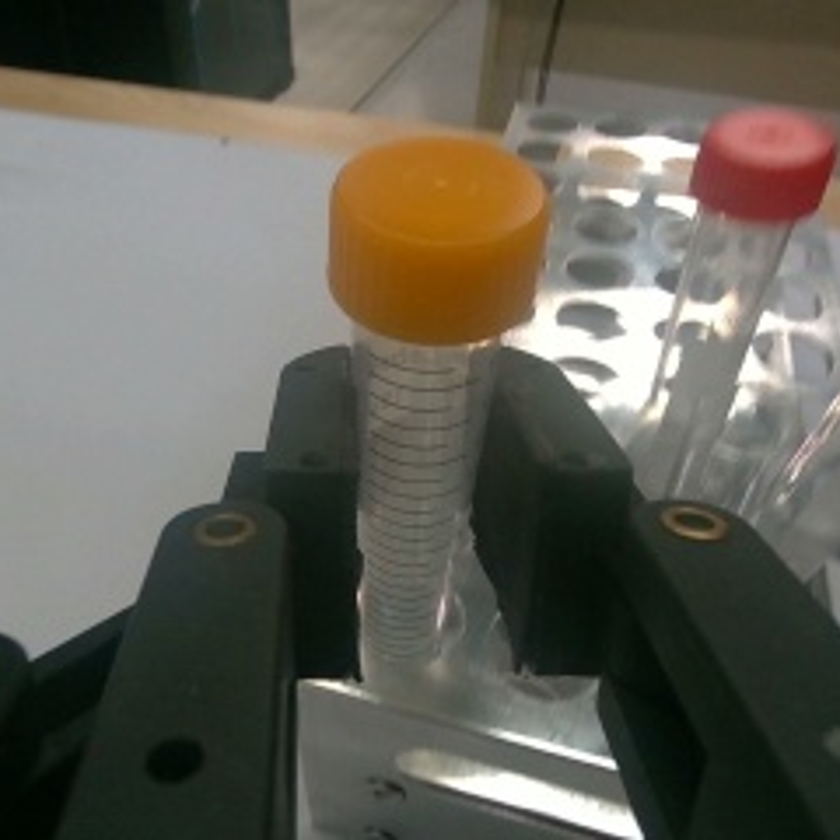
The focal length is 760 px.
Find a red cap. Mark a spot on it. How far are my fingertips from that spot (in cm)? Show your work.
Where the fingertips would meet: pixel (420, 464), depth: about 11.2 cm
Red cap: pixel (764, 162), depth: about 12.0 cm
Ahead = object depth - fingertip depth = 12.0 - 11.2 = 0.8 cm
Right of the fingertips: about 5.5 cm
Down from the fingertips: about -4.7 cm
Distance = sqrt(ahead^2 + right^2 + down^2) = sqrt(0.8^2 + 5.5^2 + (-4.7)^2) = 7.3 cm
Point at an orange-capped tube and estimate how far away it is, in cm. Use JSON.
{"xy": [439, 208], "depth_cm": 6.4}
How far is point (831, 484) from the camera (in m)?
0.134
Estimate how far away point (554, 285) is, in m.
0.204
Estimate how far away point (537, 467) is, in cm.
7.7
